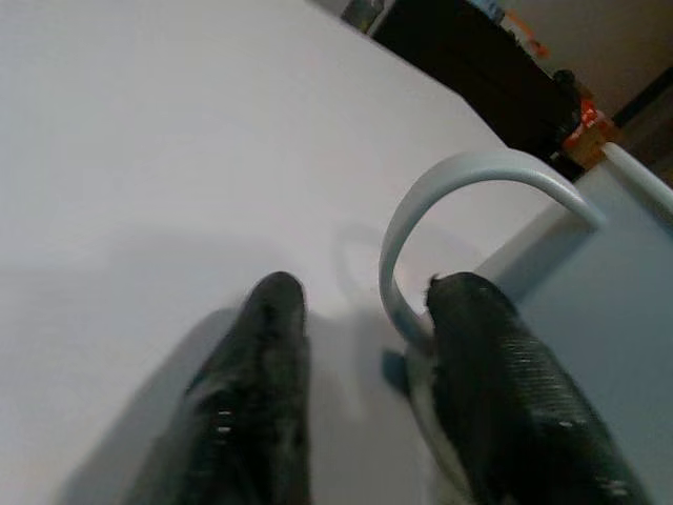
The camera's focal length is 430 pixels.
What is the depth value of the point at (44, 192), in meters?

The depth is 0.099 meters.

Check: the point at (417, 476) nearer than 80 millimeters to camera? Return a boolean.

false

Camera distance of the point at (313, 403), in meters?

0.100 meters.

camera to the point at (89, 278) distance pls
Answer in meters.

Maybe 0.093 meters.

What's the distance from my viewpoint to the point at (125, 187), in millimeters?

About 112 millimeters from the camera.

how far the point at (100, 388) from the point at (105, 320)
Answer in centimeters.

Approximately 1.5 centimeters.

